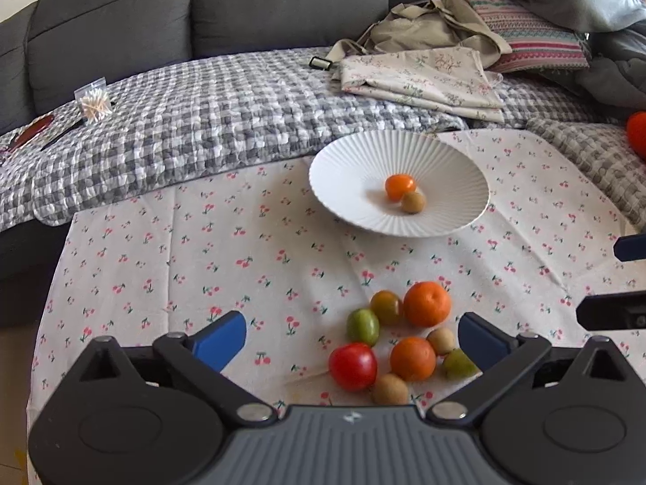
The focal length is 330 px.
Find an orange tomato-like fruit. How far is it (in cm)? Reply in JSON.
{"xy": [399, 185], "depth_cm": 38.4}
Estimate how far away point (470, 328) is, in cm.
12.2
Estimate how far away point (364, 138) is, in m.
0.442
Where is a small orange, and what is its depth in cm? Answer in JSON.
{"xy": [426, 302], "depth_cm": 26.5}
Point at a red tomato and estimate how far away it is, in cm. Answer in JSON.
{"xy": [352, 364], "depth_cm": 23.0}
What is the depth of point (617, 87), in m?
0.488
